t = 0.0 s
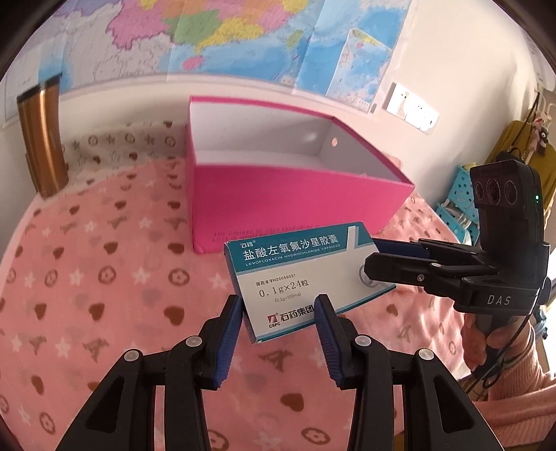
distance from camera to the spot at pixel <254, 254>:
12.9 cm
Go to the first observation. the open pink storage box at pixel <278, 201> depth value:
20.4 cm
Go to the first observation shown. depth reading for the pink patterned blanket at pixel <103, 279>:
15.7 cm
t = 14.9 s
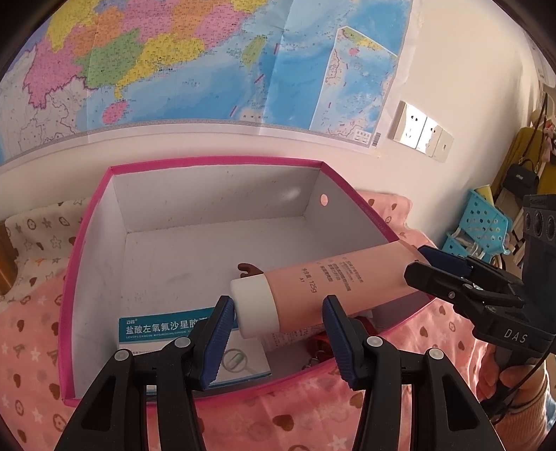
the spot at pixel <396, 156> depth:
38.9 cm
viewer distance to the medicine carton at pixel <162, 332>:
13.5 cm
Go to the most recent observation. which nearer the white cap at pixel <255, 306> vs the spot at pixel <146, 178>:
the white cap at pixel <255, 306>
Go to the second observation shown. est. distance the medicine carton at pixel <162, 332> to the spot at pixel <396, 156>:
48.0 cm
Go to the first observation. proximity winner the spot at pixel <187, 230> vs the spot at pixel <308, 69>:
the spot at pixel <187, 230>
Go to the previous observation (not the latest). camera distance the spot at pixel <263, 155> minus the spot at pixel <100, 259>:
24.0 cm
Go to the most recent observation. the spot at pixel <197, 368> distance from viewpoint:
6.0 cm
